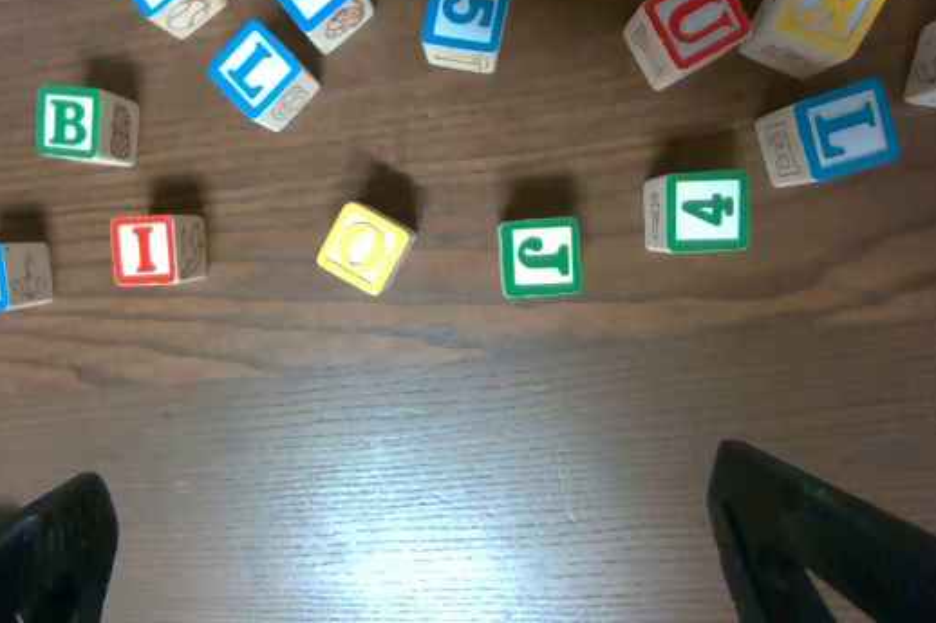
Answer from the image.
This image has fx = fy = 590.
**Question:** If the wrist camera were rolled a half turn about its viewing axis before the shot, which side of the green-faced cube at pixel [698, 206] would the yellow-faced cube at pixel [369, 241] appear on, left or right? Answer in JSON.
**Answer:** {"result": "right"}

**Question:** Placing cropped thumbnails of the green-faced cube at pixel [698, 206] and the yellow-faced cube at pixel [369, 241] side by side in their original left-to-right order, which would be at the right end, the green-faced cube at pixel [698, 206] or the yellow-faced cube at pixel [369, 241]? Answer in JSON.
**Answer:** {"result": "the green-faced cube"}

